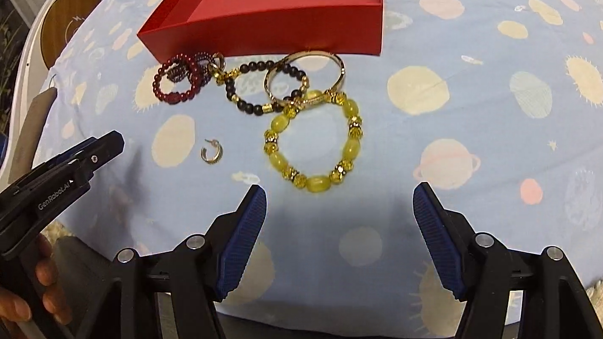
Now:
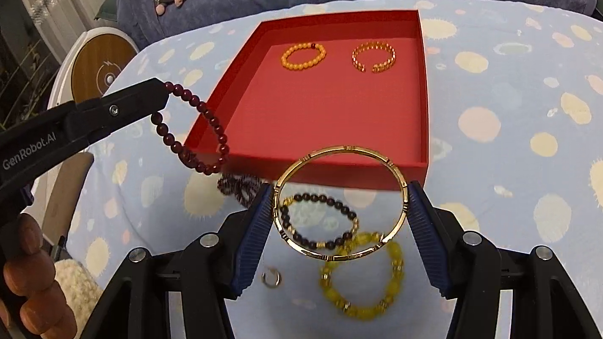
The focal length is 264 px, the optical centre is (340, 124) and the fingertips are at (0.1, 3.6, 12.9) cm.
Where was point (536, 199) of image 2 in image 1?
[510, 72]
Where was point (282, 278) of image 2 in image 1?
[223, 150]
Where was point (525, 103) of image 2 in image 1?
out of view
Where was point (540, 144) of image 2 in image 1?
[509, 29]
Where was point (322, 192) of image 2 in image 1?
[271, 59]
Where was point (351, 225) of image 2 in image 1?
[300, 84]
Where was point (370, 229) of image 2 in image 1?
[321, 88]
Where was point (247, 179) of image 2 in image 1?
[200, 59]
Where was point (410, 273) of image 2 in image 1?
[370, 136]
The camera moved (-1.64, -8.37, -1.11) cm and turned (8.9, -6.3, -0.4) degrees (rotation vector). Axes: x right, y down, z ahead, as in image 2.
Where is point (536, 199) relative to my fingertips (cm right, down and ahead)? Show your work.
Match in image 1: (510, 72)
Lens distortion: too large to triangulate
Estimated depth ≈ 18.5 cm
Right of the camera ≈ 18.0 cm
Down from the camera ≈ 6.9 cm
From the fingertips = (right, down, depth) − fingertips = (18.0, 6.9, 18.5) − (0.1, 3.6, 12.9) = (17.9, 3.3, 5.6) cm
Would closing now pinch that exact spot? no
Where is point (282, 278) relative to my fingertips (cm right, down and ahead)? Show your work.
Match in image 1: (223, 150)
Lens distortion: too large to triangulate
Estimated depth ≈ 19.1 cm
Right of the camera ≈ -4.9 cm
Down from the camera ≈ 13.0 cm
From the fingertips = (right, down, depth) − fingertips = (-4.9, 13.0, 19.1) − (0.1, 3.6, 12.9) = (-5.0, 9.4, 6.2) cm
Would closing now pinch that exact spot? no
